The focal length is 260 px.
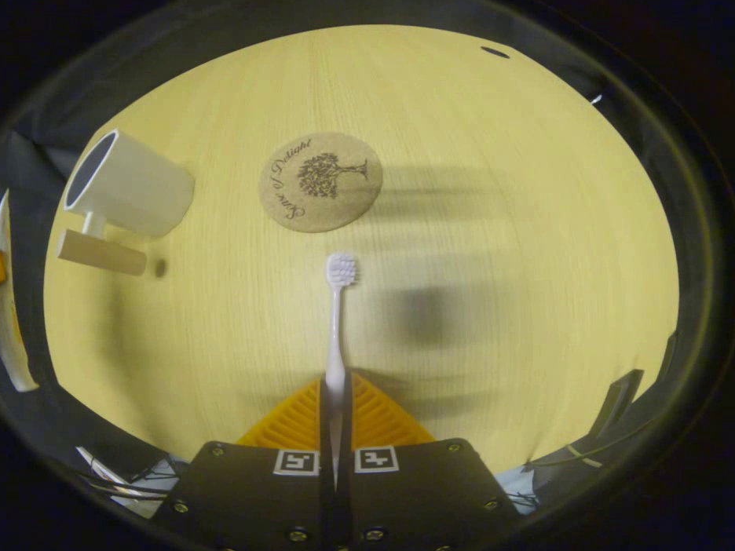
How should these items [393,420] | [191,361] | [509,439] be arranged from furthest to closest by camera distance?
[191,361]
[509,439]
[393,420]

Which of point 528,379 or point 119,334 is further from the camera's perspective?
point 119,334

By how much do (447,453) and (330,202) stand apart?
0.184 meters

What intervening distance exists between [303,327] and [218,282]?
8.5 centimetres

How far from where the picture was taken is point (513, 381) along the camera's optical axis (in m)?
0.154

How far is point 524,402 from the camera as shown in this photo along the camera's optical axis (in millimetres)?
150

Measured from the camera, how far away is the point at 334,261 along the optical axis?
0.170 metres

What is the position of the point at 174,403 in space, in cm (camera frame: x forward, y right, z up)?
(16.8, -18.4, -14.0)

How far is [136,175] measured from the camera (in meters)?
0.131

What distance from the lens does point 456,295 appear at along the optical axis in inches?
6.67

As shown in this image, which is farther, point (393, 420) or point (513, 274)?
point (513, 274)

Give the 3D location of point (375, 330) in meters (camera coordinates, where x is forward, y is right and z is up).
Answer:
(0.169, 0.006, -0.041)

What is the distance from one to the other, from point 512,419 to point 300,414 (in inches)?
6.44

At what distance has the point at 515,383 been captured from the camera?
15.4 cm

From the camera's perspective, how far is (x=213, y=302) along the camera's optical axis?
183 millimetres

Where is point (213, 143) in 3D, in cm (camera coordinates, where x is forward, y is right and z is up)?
(22.0, -16.4, 17.8)

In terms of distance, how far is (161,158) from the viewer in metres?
0.159

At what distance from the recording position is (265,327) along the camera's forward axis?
0.175m

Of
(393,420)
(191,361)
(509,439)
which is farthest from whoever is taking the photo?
(191,361)

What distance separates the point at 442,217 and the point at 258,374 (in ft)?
0.625

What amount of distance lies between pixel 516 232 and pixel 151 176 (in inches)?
11.90

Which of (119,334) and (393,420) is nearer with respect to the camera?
(393,420)

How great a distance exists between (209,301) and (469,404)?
8.80 inches
